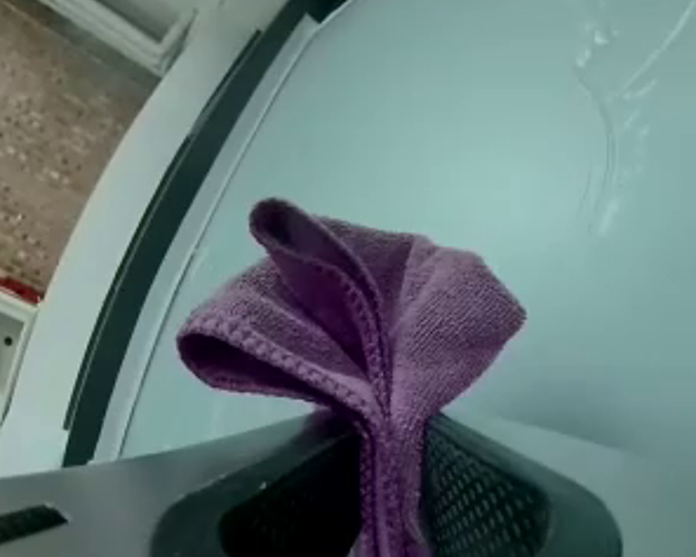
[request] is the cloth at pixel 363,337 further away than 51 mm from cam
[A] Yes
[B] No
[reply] A
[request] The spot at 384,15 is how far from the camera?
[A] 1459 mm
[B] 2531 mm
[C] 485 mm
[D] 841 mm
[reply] C
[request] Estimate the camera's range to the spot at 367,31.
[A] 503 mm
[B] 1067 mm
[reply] A
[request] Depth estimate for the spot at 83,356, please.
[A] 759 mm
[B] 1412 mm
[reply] B
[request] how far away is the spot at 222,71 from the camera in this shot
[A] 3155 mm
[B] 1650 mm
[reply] B
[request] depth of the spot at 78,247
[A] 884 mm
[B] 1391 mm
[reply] B
